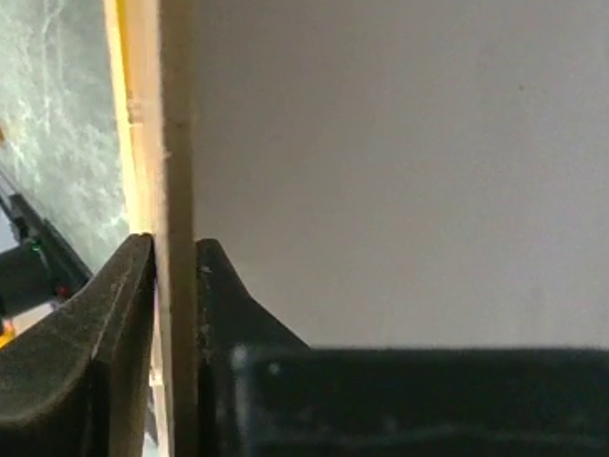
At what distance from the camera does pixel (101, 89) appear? About 44.8 cm.
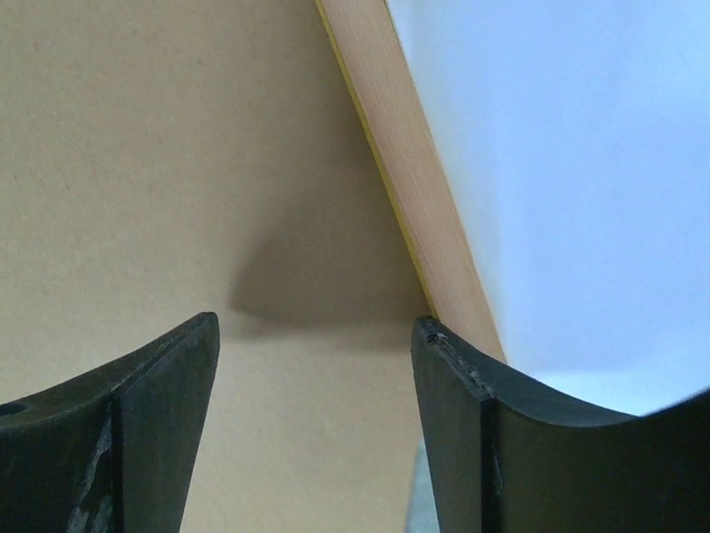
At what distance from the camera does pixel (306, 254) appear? About 15.7 cm.
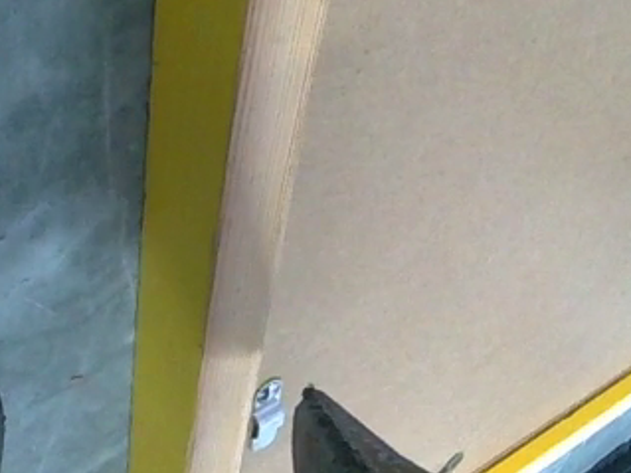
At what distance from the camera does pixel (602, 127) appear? About 23.3 cm.
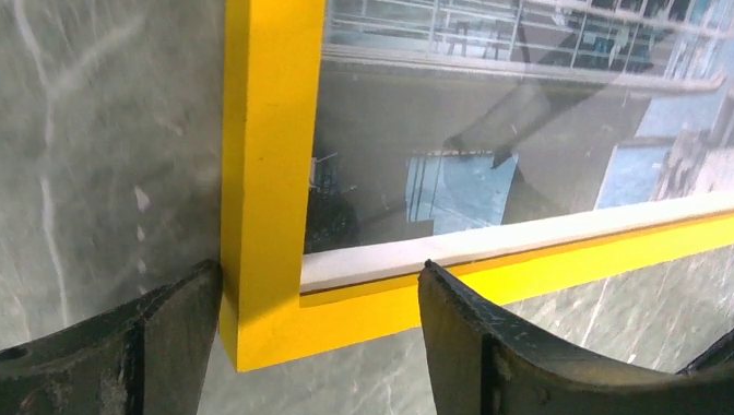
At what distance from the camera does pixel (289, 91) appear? About 12.5 cm.
